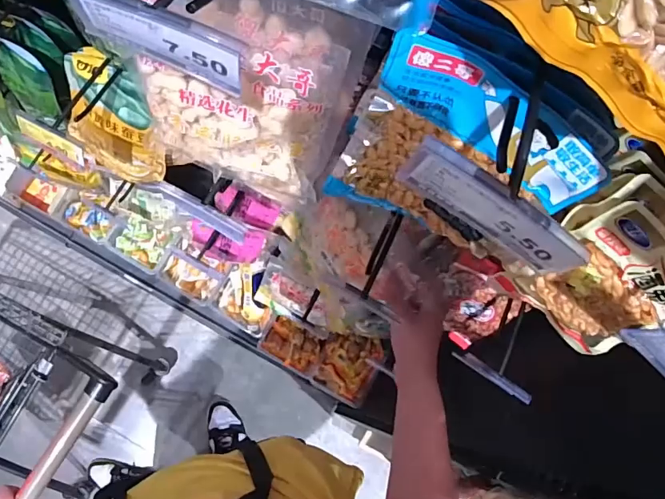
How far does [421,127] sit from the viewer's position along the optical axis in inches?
13.80

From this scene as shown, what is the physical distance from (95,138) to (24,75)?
0.488ft

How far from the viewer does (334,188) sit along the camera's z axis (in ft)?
1.519

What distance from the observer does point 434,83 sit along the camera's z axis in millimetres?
310

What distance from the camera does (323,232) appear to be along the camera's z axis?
26.53 inches

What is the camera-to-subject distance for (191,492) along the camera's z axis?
1.541ft

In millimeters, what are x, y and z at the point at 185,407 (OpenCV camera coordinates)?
(-407, 455, 1321)

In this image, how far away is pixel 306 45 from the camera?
0.335 meters

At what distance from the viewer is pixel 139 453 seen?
1.268 m

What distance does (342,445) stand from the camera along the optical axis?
1.372 m

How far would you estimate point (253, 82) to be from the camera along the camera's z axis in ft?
1.106

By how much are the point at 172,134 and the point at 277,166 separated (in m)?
0.101

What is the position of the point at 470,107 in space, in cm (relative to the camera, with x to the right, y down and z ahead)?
(9.9, -9.3, 31.7)

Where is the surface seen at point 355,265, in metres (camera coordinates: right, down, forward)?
(0.030, 0.021, 0.648)
